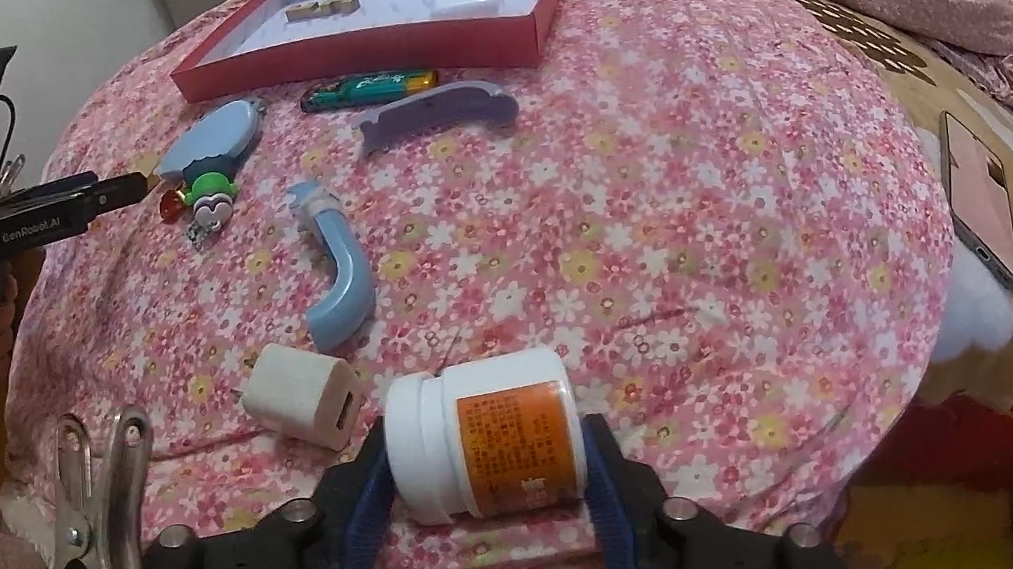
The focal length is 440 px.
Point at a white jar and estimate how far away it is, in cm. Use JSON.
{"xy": [485, 437], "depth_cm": 9.4}
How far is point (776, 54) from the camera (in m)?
0.196
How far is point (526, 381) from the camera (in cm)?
9.9
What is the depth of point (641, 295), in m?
0.138
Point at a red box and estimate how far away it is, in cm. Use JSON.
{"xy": [509, 41], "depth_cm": 19.1}
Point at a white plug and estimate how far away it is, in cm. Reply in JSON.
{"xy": [306, 395], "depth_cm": 11.7}
